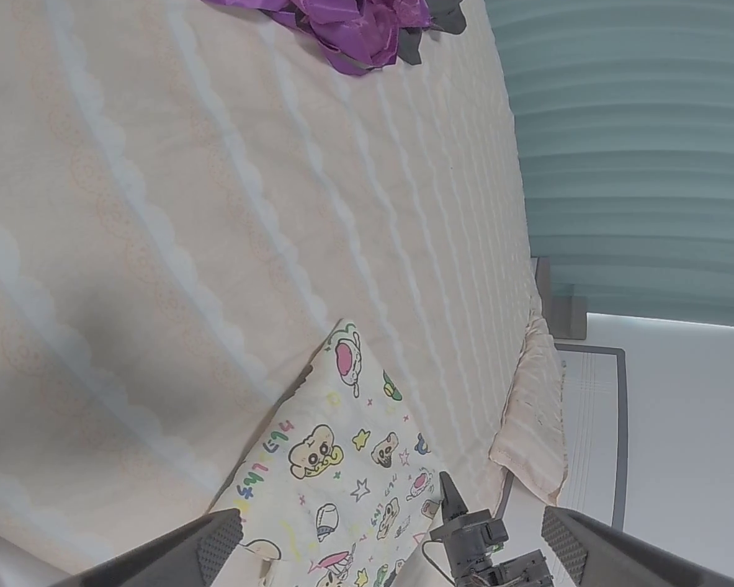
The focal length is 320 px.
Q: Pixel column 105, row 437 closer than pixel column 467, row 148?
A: yes
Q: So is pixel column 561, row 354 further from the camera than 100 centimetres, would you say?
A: yes
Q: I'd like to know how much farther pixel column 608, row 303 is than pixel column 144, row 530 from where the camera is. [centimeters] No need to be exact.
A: 142
